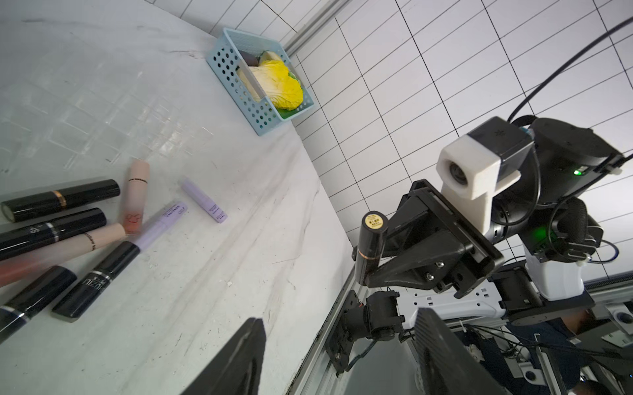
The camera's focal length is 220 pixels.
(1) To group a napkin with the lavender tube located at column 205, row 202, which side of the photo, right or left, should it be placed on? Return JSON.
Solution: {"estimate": "left"}
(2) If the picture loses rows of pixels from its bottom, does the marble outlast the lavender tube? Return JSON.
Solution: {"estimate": "no"}
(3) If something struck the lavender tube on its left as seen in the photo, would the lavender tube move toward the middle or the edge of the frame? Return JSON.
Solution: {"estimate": "the middle"}
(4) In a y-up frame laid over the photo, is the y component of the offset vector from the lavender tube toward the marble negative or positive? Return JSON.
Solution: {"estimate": "negative"}
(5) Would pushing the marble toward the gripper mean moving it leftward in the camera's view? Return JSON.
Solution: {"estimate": "no"}
